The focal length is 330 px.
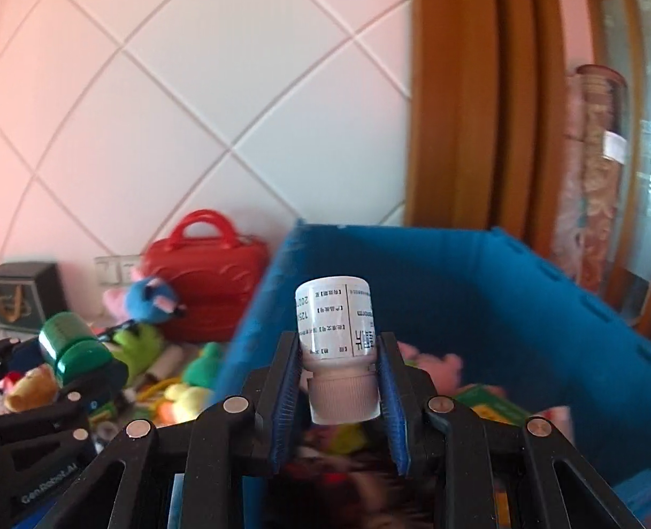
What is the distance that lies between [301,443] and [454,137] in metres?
0.708

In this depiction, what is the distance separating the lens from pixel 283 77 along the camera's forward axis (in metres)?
0.685

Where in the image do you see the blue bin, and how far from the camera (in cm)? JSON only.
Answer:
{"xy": [452, 275], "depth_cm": 61.7}

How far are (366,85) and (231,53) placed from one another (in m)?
0.341

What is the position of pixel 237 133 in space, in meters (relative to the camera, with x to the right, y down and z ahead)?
(-0.210, -0.305, 0.716)

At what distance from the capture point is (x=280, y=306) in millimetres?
335

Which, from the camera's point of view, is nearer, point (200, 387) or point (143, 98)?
point (200, 387)

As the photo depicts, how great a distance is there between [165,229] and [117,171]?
20.0 cm

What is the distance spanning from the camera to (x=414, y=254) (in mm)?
611

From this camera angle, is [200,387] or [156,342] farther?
[156,342]

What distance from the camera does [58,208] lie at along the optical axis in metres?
0.669

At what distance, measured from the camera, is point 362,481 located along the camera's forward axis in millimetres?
206

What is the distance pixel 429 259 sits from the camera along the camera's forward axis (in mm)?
611

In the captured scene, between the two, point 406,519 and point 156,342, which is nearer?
point 406,519

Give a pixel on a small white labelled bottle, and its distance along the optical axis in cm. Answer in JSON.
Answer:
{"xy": [335, 323], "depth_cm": 11.2}

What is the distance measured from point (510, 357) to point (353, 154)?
1.909ft

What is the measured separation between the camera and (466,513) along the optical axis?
1.66 inches

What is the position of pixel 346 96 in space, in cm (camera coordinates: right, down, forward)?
(5.0, -40.8, 72.9)

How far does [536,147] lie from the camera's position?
2.379ft
